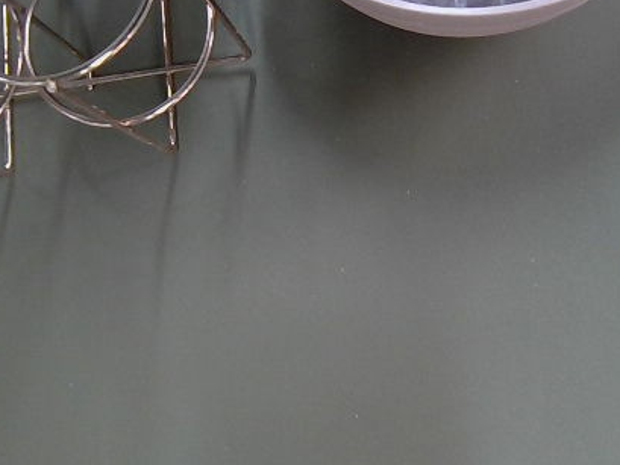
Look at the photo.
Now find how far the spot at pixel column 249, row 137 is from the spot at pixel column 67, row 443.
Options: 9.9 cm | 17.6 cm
17.6 cm
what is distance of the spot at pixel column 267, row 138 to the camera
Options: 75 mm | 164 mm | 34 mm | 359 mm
359 mm
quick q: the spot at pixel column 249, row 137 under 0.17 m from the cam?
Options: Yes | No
No
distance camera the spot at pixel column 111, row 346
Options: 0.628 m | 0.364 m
0.364 m
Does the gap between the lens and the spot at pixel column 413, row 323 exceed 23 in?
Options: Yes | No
No
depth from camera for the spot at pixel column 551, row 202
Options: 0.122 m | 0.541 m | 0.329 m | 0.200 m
0.329 m
